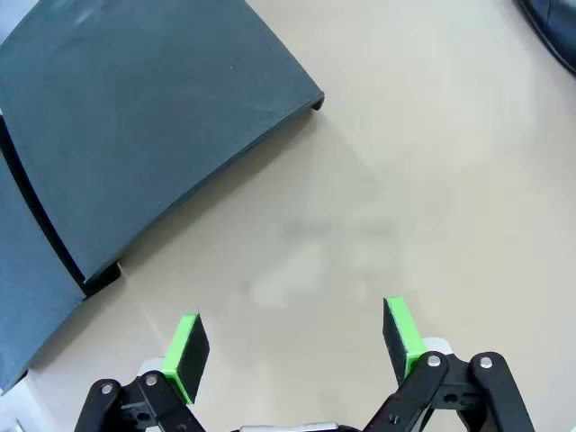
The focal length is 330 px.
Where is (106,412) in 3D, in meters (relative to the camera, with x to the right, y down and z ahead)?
(-0.055, 0.058, 0.076)

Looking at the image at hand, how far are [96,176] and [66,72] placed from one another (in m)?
0.092

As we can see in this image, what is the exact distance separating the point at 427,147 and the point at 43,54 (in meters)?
0.327

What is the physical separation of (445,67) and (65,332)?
454 millimetres

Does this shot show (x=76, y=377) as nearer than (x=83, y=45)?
No

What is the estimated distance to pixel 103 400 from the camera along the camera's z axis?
7.9cm

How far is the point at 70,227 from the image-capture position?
0.669 feet

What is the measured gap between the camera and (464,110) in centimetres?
23.6

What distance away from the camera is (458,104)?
0.779 feet

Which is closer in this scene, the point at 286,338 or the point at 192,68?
the point at 192,68

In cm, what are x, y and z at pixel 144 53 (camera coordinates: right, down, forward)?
(-10.1, -11.7, 19.1)

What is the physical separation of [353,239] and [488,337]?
0.138 m

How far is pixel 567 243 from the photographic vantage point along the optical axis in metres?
0.210

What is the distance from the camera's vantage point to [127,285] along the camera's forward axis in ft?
0.875

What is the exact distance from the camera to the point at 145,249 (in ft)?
0.875

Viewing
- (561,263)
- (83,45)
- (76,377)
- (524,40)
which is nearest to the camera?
(83,45)

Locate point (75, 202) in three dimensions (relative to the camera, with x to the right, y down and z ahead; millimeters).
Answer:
(-157, -14, 202)

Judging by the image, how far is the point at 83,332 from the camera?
0.271m

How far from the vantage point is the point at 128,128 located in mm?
197

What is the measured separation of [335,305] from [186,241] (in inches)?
5.13

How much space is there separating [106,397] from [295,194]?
19.6cm

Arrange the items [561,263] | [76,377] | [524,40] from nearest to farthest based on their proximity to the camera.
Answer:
1. [561,263]
2. [524,40]
3. [76,377]
